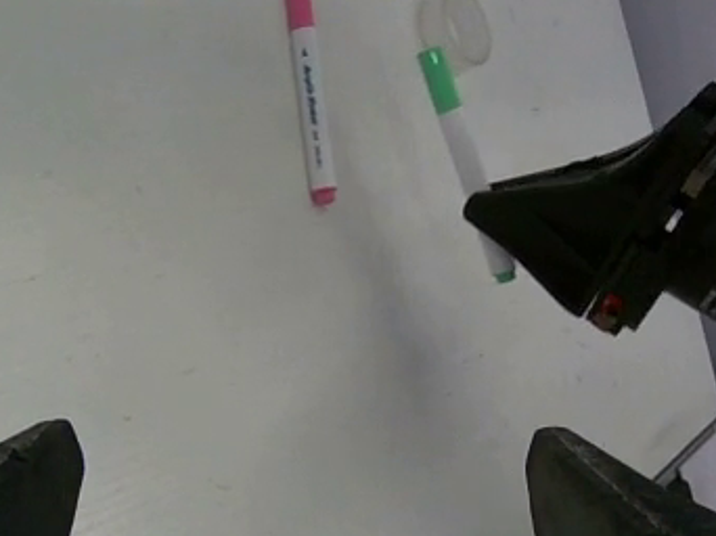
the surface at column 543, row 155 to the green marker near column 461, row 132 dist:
22 cm
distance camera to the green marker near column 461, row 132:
41 cm
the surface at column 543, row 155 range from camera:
61 cm
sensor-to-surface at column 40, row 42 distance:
34 cm
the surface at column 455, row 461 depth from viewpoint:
48 cm
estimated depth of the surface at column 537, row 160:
60 cm
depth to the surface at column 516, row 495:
51 cm
